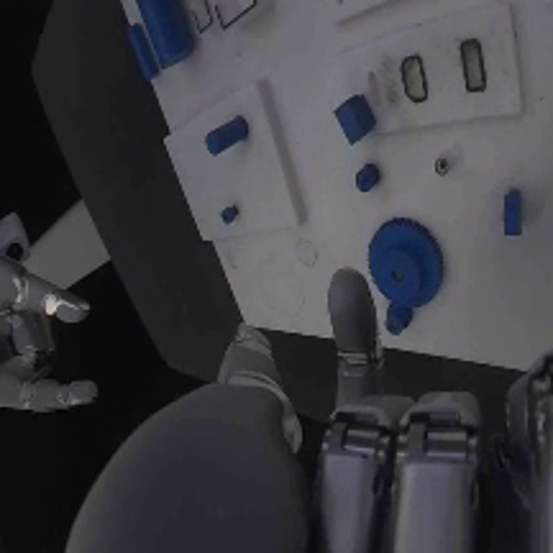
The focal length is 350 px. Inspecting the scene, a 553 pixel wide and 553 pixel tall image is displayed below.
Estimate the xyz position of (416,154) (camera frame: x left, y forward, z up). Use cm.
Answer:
(-9.3, 22.6, 6.9)

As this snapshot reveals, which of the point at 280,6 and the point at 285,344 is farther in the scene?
the point at 285,344

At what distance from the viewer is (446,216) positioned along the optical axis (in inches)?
9.01

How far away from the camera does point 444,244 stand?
0.785 feet

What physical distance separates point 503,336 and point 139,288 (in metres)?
0.609

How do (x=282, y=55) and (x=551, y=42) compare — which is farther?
(x=282, y=55)

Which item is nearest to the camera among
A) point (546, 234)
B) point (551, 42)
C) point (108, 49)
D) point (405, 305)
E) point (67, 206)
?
point (551, 42)

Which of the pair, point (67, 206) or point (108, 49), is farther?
point (67, 206)

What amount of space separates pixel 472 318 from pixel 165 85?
1.122ft

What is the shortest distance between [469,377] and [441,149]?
0.521 ft

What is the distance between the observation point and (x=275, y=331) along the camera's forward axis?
0.434m

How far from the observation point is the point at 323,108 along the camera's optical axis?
0.836ft

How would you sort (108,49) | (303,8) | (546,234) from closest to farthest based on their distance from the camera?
(546,234) → (303,8) → (108,49)

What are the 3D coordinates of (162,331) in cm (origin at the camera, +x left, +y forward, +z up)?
(22.7, 67.6, -8.3)

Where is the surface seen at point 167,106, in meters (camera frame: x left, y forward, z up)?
(0.116, 0.362, 0.150)

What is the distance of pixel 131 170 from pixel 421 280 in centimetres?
40.7

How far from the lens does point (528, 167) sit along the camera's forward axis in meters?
0.177

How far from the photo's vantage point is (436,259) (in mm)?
238

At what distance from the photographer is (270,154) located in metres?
0.291

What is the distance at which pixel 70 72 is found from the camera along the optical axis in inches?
18.44

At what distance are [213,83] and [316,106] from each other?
0.108 m

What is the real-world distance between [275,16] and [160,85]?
16.5 cm

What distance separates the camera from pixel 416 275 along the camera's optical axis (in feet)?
0.800
